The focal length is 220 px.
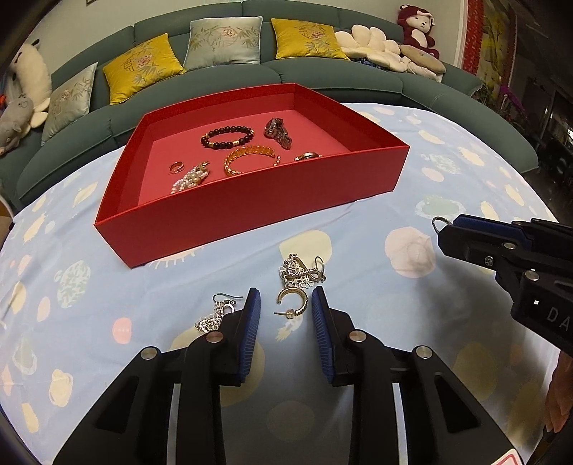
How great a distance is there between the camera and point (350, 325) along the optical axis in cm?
8.5

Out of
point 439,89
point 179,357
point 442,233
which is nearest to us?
point 179,357

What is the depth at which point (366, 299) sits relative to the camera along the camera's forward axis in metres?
0.125

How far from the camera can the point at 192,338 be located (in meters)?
0.108

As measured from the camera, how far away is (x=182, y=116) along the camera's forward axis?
10.28 inches

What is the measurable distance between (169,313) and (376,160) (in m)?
0.178

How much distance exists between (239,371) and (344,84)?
3.449ft

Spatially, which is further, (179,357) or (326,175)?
(326,175)

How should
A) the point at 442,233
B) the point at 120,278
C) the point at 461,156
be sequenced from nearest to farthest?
the point at 442,233 < the point at 120,278 < the point at 461,156

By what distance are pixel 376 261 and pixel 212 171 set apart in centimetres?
17.4

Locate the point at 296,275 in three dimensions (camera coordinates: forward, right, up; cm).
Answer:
(13.5, 0.5, -2.1)

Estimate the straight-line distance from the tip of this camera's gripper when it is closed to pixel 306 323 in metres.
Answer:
0.020

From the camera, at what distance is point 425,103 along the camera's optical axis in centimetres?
76.8

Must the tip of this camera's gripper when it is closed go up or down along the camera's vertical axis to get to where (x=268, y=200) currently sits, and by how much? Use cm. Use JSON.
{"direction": "up", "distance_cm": 6.1}

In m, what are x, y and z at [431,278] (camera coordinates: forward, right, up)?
(0.132, 0.102, -0.027)

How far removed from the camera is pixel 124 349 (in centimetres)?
9.9

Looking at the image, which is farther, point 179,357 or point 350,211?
point 350,211

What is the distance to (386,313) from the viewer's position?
11.9cm

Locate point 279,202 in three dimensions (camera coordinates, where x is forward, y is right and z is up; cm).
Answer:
(14.8, -0.6, 2.5)

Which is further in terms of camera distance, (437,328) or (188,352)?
(437,328)

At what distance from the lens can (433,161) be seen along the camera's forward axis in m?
0.237

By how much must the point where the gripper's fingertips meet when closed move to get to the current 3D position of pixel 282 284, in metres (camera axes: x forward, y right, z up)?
(0.001, -0.003, 0.008)

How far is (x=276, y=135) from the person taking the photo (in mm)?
249

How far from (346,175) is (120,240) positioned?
16.2 centimetres

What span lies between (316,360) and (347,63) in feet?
4.065

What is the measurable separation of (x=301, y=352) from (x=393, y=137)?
0.183 m

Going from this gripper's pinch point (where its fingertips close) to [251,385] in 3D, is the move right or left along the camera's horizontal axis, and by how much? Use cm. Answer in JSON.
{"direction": "left", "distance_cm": 1.8}
